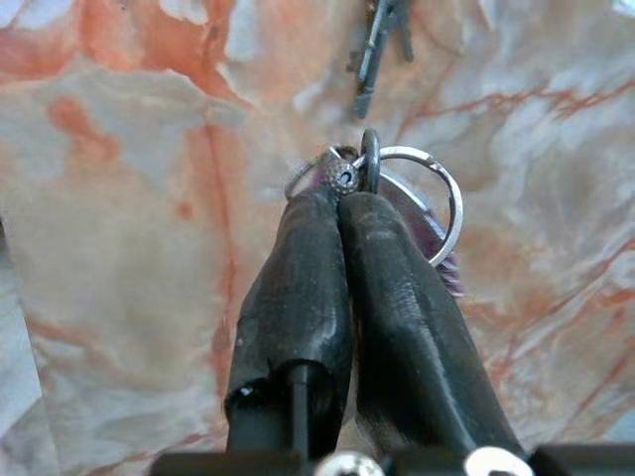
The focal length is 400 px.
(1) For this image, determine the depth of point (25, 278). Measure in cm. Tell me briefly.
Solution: It's 25.8 centimetres away.
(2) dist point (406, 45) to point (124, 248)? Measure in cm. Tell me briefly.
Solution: approx 21.9 centimetres
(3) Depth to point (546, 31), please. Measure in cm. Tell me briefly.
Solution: The camera is 25.5 centimetres from point (546, 31).
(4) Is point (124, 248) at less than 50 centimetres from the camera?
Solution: Yes
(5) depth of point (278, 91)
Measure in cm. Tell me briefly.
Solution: The depth is 23.5 centimetres.
